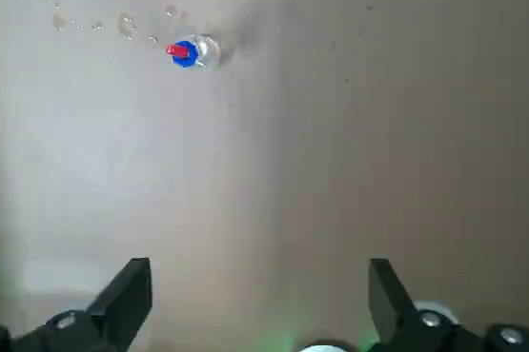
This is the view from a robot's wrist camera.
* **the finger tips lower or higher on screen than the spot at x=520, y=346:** higher
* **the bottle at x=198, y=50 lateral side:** left
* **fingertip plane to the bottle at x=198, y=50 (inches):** 15.0
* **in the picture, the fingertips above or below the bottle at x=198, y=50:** below
